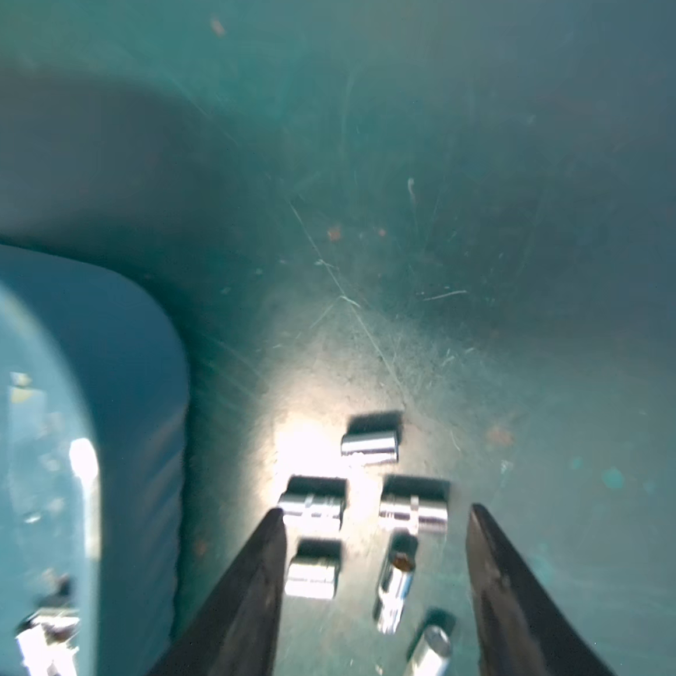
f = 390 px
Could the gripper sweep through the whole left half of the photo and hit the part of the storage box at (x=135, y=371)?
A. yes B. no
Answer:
A. yes
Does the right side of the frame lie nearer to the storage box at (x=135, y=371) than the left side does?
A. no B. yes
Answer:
A. no
